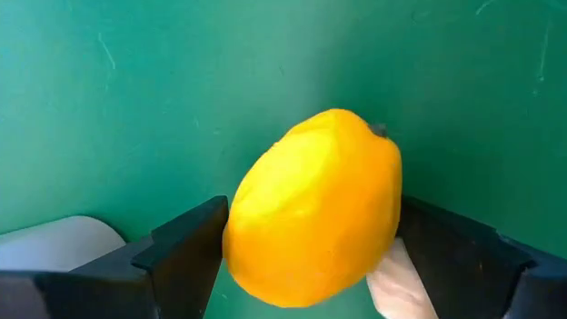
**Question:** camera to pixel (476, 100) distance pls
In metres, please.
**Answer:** Its depth is about 0.106 metres.

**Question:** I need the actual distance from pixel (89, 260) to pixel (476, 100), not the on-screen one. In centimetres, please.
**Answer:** Straight line: 16.2 centimetres.

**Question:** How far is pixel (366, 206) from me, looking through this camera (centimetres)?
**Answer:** Roughly 8.4 centimetres from the viewpoint.

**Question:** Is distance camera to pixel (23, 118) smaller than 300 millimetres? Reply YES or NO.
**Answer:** YES.

